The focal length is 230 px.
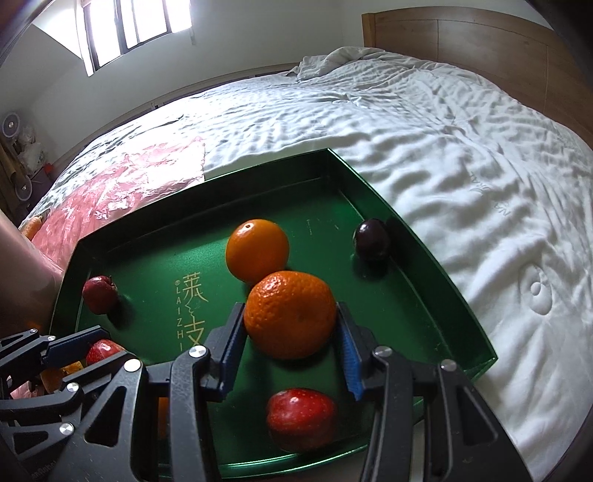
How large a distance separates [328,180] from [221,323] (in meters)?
0.166

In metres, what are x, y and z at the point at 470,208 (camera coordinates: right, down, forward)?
(0.162, -0.035, 0.155)

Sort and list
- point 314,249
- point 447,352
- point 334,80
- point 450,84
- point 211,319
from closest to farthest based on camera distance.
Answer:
point 447,352, point 211,319, point 314,249, point 450,84, point 334,80

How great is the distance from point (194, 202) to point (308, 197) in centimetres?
11.0

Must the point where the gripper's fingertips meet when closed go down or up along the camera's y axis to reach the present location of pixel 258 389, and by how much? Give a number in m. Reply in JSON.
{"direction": "down", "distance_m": 0.041}

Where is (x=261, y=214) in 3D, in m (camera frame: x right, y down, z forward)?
(-0.026, -0.030, 0.202)

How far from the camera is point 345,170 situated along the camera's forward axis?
18.6 cm

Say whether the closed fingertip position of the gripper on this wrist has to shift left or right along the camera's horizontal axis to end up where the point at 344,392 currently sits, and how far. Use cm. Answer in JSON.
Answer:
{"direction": "right", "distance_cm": 2.8}

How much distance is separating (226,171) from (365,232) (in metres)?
0.176

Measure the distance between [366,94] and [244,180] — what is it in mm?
500

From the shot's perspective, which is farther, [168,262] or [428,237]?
[168,262]

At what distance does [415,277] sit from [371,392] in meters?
0.092

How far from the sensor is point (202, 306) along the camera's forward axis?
0.484 feet

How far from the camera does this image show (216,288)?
0.513 feet

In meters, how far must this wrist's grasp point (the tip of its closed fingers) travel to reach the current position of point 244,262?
0.040

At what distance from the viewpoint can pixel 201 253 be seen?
18.1cm

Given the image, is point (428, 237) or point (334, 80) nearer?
point (428, 237)

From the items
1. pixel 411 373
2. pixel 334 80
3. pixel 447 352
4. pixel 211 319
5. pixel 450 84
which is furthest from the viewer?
pixel 334 80

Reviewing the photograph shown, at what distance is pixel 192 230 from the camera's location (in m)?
0.201

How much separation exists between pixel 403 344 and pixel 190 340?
0.433 ft

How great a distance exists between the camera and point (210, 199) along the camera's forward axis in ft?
0.688

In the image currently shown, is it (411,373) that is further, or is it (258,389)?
(258,389)

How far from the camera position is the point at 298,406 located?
7.8cm

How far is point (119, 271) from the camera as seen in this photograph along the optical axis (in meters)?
0.180

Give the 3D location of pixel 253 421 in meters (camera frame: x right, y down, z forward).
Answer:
(-0.019, 0.092, 0.094)

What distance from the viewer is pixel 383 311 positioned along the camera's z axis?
5.10 inches

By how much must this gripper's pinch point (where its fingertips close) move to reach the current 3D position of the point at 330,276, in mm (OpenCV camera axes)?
(26, -18, 23)
